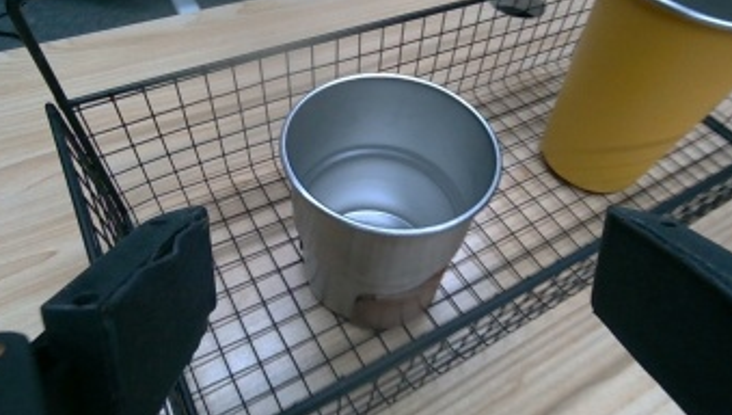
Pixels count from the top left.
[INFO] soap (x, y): No soap in this image.
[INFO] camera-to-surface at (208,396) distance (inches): 7.5
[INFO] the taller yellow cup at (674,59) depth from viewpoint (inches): 7.6
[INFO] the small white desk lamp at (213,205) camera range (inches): No small white desk lamp in this image.
